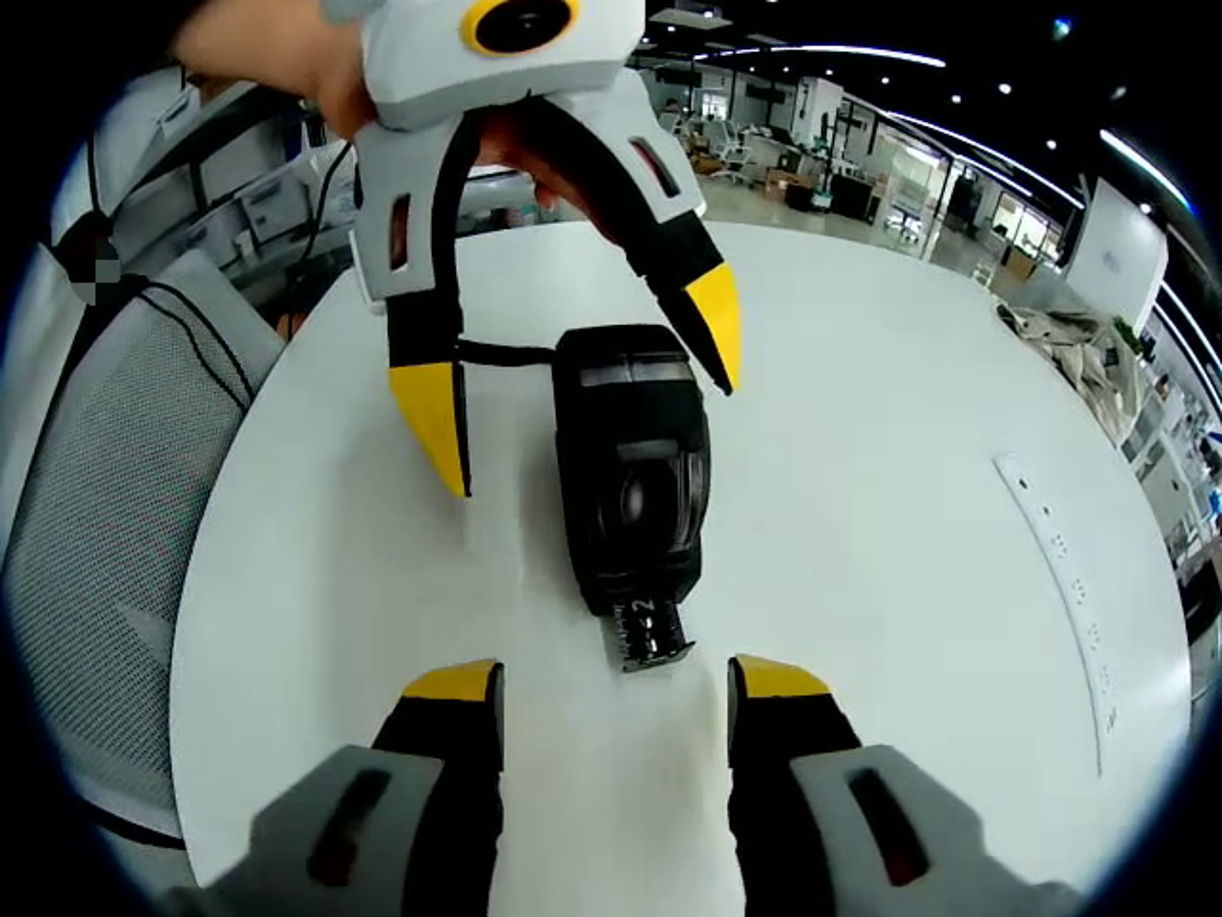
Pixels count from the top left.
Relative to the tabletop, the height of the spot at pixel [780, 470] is 0mm.
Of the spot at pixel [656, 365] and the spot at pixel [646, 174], the spot at pixel [646, 174] is higher.
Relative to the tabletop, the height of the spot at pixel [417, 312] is 102mm.
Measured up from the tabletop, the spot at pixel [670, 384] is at 82mm.
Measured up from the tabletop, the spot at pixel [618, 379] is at 83mm.
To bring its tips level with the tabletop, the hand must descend 17mm.
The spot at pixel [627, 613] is 16mm above the tabletop.
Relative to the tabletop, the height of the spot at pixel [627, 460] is 72mm.
